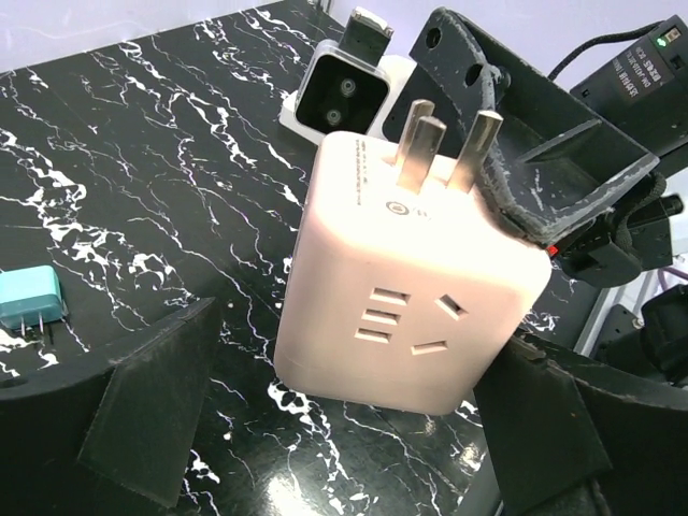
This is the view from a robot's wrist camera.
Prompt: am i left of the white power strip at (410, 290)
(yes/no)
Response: Yes

